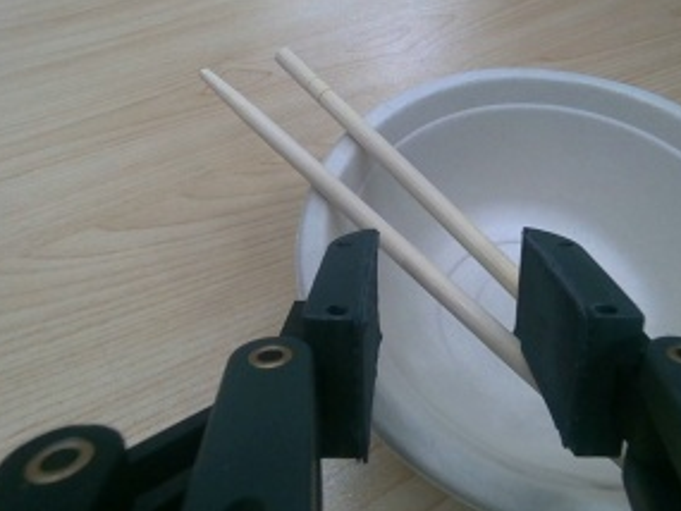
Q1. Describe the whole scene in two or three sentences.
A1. A white bowl sits on a light wood-grain table, with a pair of pale wooden chopsticks resting across its rim. The two dark jaws of a gripper reach in from the bottom of the view, over the bowl.

Q2. Pick the farther one: the surface at column 424, row 428 or the bowl at column 632, row 254.
A2. bowl at column 632, row 254

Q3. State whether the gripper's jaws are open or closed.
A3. Open, with a gap between them

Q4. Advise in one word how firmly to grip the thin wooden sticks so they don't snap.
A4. Gently

Q5. closer one? the surface at column 103, row 383 / the surface at column 247, row 56
A5. surface at column 103, row 383

